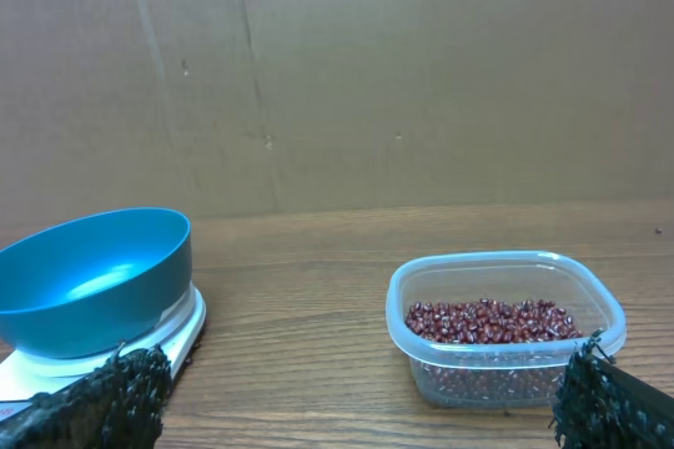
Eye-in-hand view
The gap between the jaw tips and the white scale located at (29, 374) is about 37 centimetres.
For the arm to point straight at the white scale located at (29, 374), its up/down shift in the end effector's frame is 17 centimetres down.
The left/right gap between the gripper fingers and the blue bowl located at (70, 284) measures 29 centimetres to the left.
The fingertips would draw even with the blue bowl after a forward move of 26 centimetres.
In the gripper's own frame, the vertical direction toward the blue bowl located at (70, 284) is down.
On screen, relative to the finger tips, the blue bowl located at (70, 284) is higher.
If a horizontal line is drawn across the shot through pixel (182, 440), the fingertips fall above it.
